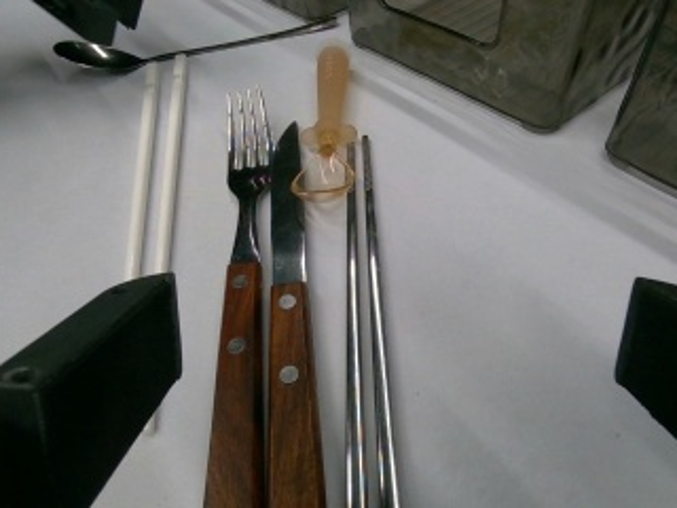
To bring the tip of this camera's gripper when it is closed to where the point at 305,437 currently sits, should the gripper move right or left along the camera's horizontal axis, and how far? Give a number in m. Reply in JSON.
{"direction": "left", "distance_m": 0.021}

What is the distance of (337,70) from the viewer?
24.3cm

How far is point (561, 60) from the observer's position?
0.187 metres

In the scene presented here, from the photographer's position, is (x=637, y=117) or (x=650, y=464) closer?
(x=650, y=464)

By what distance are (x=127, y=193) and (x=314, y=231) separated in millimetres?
99

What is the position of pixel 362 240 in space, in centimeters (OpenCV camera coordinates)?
(1.0, -0.5, 18.4)

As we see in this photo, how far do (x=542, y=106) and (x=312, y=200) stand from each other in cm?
11.1

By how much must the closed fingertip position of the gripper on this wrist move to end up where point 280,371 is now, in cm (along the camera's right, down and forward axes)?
(-3.0, 2.7, 2.9)

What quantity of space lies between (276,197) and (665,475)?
160 mm

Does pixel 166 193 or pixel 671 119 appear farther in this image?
pixel 166 193

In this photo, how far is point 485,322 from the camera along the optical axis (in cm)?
15.4

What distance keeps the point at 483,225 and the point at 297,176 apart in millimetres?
82

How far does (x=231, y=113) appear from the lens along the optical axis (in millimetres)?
254

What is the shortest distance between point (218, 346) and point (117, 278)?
2.64 inches

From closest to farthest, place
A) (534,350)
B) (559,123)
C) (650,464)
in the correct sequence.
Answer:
(650,464) → (534,350) → (559,123)

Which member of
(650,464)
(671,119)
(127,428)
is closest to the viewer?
(127,428)

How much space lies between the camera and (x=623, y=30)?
0.198 metres

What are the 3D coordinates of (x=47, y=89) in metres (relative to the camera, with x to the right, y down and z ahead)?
(-0.190, -0.107, 0.302)

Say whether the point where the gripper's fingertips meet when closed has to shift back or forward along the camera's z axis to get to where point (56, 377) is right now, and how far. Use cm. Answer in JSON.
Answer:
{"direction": "back", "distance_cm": 5.2}

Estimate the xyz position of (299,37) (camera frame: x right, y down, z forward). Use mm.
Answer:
(-26, -145, 307)

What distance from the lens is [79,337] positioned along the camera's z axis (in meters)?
0.069

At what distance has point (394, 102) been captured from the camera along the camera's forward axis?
0.243m

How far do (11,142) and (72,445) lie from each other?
0.270 m

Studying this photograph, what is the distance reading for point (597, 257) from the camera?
164 mm

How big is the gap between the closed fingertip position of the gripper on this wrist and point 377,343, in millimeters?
46

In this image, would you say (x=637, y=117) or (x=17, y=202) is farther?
(x=17, y=202)

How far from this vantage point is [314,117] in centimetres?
24.4
